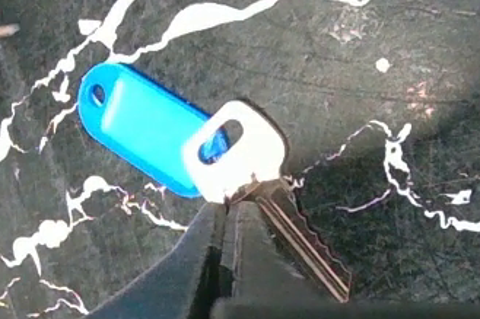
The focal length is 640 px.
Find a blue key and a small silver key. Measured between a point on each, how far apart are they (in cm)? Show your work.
Blue key: at (142, 120), depth ≈ 16.4 cm
Small silver key: at (235, 178), depth ≈ 15.1 cm
Difference in the image plane ≈ 2.8 cm
Depth difference = 16.4 - 15.1 = 1.3 cm
Straight-line distance = √(difference in the image plane² + depth difference²) = √(2.8² + 1.3²) = 3.1 cm
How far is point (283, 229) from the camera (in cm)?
14.7
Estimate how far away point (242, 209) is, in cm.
13.5
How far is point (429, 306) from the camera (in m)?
0.034
